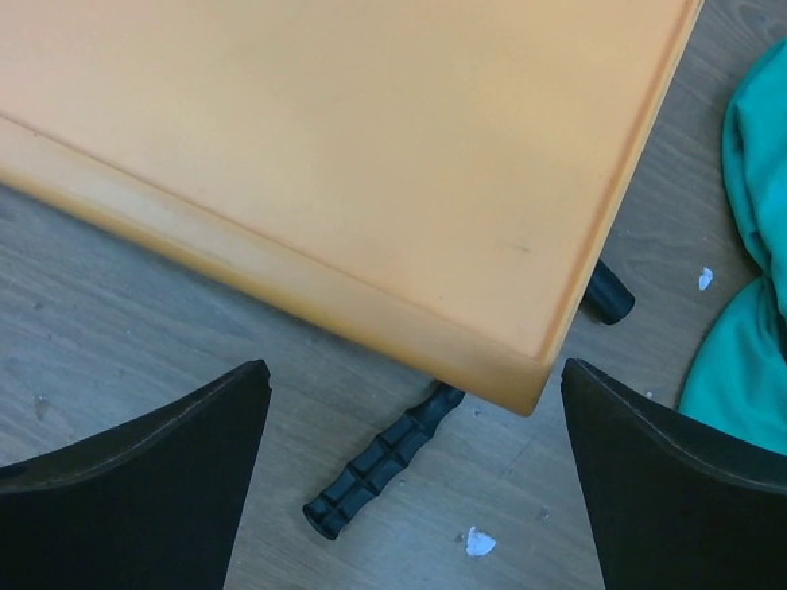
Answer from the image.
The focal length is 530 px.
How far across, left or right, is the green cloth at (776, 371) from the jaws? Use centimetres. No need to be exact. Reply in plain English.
Lining my fingers up with the green cloth at (776, 371) takes a sideways move of 19 centimetres to the right.
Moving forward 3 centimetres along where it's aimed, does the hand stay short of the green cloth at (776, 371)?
yes
